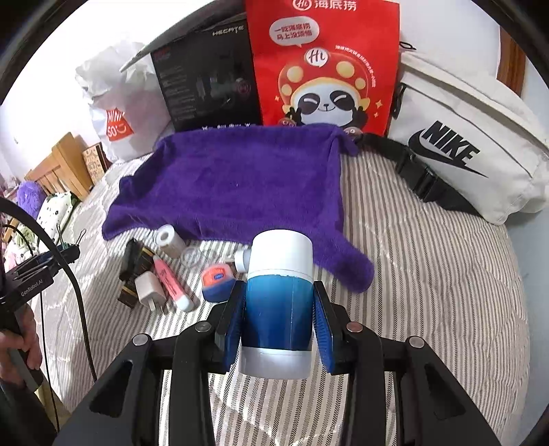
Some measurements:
Tell me the distance from the camera to the pink tube at (171, 282). Answer: 8.1 inches.
What's farther from the viewpoint: the surface at (250, 137) or the red panda bag at (326, 65)? Answer: The surface at (250, 137).
Estimate how far from the lens the purple towel at (237, 181) is. Answer: 11.7 inches.
i need the depth for the white charger plug at (149, 292) Answer: 7.2 inches.
Could you estimate how far the surface at (363, 143) is from the camera? Answer: 12.2 inches.
Compare the depth of the white roll at (170, 240) and the surface at (180, 165); which is closer to the camera? Answer: The white roll at (170, 240).
the depth at the surface at (168, 134)? Answer: 16.2 inches.
